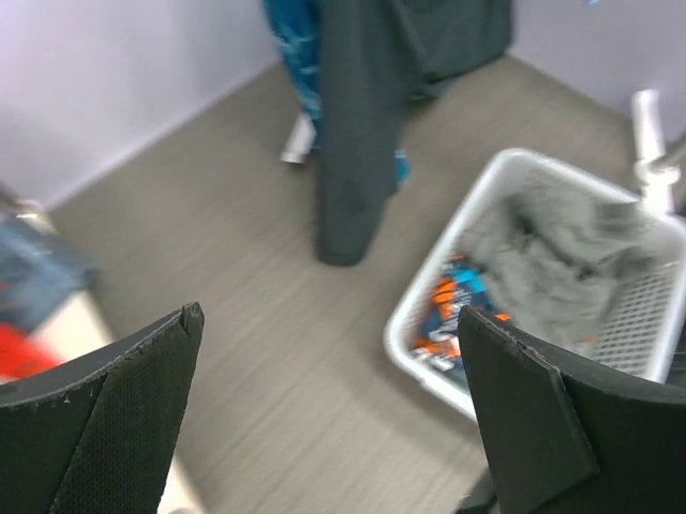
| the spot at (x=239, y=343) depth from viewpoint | 0.556m |
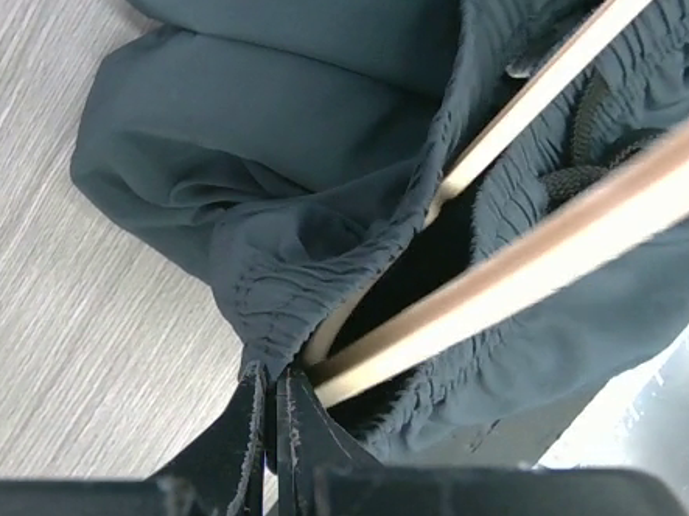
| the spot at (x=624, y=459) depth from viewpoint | 0.422m |
